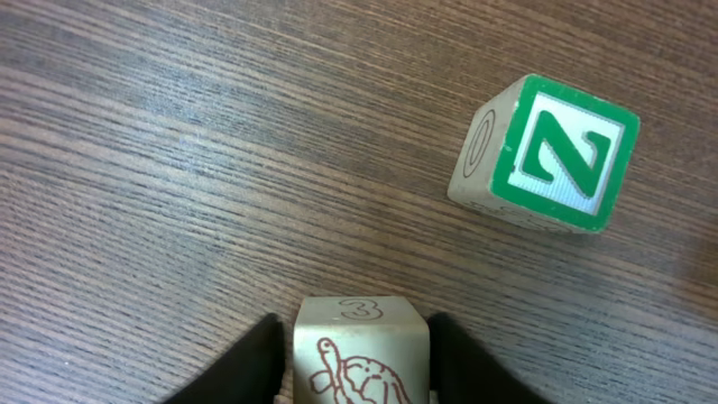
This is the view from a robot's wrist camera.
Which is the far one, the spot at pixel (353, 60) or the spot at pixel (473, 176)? spot at pixel (353, 60)
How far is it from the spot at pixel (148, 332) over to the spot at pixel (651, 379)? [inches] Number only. 6.4
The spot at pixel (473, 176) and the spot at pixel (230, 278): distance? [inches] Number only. 3.0
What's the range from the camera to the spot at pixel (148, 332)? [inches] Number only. 4.3
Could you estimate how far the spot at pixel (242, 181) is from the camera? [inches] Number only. 4.4
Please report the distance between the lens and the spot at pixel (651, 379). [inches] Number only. 4.7
